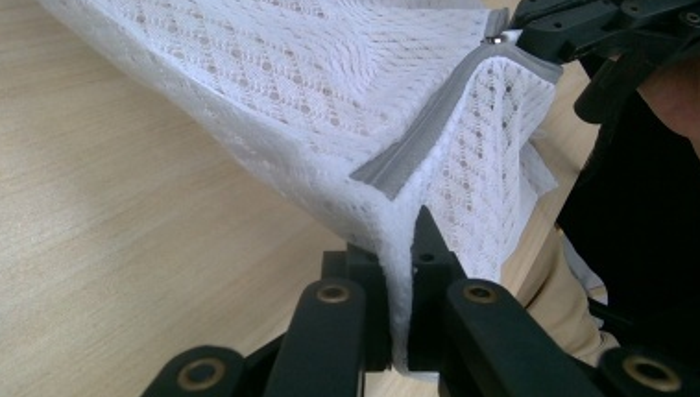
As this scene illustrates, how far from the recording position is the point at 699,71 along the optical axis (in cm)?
21.2

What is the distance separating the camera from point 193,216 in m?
0.14

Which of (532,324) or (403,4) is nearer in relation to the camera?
(532,324)

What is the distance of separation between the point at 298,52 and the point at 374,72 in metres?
0.04

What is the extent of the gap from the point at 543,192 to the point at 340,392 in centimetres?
29.7

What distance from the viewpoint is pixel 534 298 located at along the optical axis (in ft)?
0.89

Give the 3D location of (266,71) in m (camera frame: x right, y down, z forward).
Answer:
(-0.035, -0.053, 0.167)

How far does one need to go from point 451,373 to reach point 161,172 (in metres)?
0.11

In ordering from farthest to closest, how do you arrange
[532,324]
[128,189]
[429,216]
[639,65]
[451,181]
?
[639,65], [451,181], [128,189], [429,216], [532,324]

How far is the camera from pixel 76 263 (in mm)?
114

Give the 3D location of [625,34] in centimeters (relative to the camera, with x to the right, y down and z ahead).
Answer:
(10.6, -6.3, 15.5)

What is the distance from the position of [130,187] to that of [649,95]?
0.27 meters

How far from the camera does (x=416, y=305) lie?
81 millimetres

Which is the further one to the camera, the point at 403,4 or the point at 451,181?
the point at 403,4

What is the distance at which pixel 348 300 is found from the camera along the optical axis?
0.230 feet

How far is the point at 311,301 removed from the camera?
69 mm

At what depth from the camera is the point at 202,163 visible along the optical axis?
148 millimetres

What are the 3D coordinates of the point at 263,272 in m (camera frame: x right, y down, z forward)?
(-0.032, 0.028, 0.149)

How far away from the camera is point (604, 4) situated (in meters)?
0.15

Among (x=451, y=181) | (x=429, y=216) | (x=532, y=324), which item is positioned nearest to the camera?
(x=532, y=324)

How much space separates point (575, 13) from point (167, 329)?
18.2 cm

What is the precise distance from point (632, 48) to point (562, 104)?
25.6 cm

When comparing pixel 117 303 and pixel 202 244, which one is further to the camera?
pixel 202 244
